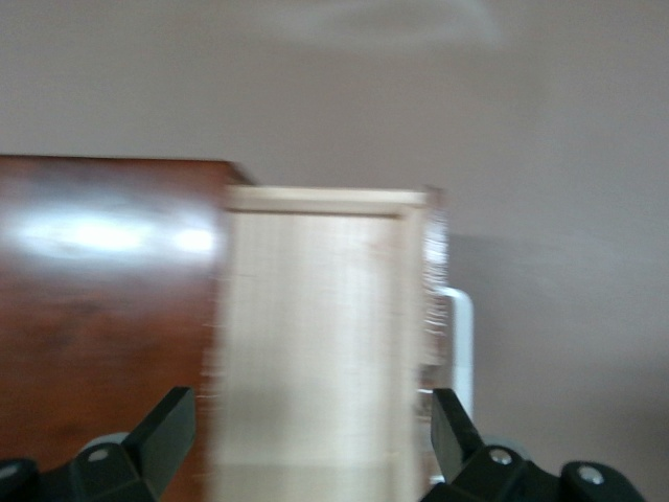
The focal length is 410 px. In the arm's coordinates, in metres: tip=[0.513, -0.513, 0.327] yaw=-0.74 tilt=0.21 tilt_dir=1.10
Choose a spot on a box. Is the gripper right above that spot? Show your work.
Box: pixel (105, 314)
Where the gripper would land: (341, 349)
Gap right in the picture ≈ -0.171 m
Gap up in the picture ≈ 0.037 m
Picture right, in the arm's axes = (cos(yaw), sin(yaw)) = (cos(-0.74), sin(-0.74)) = (0.738, -0.674)
Picture up, in the arm's axes = (-sin(yaw), cos(yaw)) = (0.674, 0.738)
Move = gap right * picture right + gap up * picture up = -0.171 * (0.738, -0.674) + 0.037 * (0.674, 0.738) = (-0.101, 0.143) m
Goal = tip + move = (0.513, -0.513) + (-0.101, 0.143) = (0.412, -0.370) m
Distance to move = sqrt((-0.101)^2 + 0.143^2) = 0.175 m
Lined up (within 0.02 m)? 0.175 >= 0.02, so no
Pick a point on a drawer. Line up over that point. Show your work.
Drawer: pixel (314, 336)
Where the gripper would land: (341, 349)
Gap right in the picture ≈ -0.024 m
Gap up in the picture ≈ 0.013 m
Picture right, in the arm's axes = (cos(yaw), sin(yaw)) = (cos(-0.74), sin(-0.74)) = (0.738, -0.674)
Picture up, in the arm's axes = (-sin(yaw), cos(yaw)) = (0.674, 0.738)
Move = gap right * picture right + gap up * picture up = -0.024 * (0.738, -0.674) + 0.013 * (0.674, 0.738) = (-0.009, 0.026) m
Goal = tip + move = (0.513, -0.513) + (-0.009, 0.026) = (0.504, -0.487) m
Distance to move = sqrt((-0.009)^2 + 0.026^2) = 0.028 m
Lined up before the move (within 0.02 m)? 0.028 >= 0.02, so no
